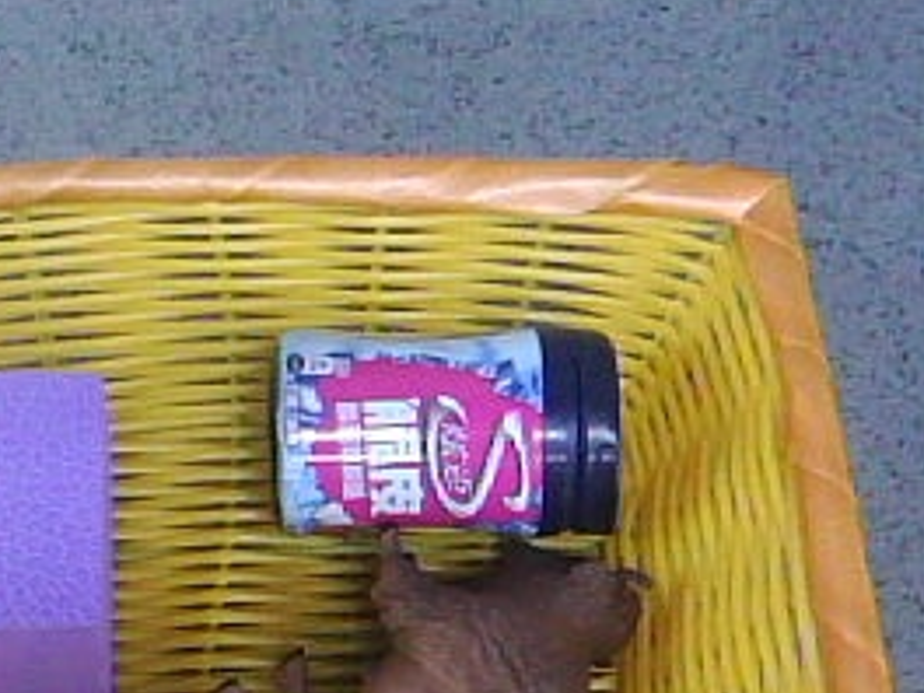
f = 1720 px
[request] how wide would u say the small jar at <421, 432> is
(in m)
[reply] 0.04m
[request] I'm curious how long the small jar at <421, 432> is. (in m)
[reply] 0.08m
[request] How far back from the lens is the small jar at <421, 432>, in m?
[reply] 0.39m
